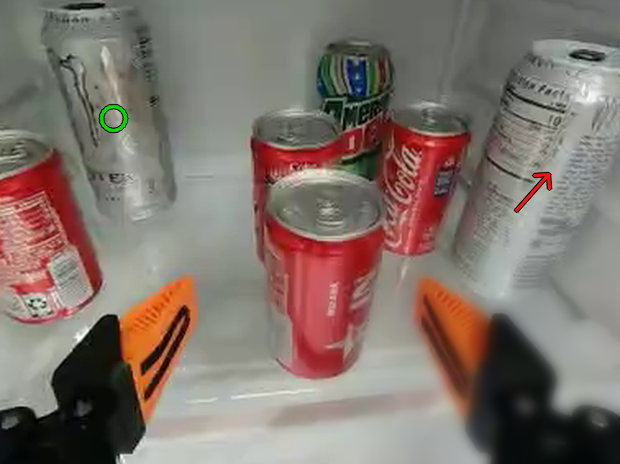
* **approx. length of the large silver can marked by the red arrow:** 16.1 cm.
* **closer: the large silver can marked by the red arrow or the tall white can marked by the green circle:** The large silver can.
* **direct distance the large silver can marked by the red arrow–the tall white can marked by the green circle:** 26.8 cm.
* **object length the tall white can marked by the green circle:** 15.2 cm.
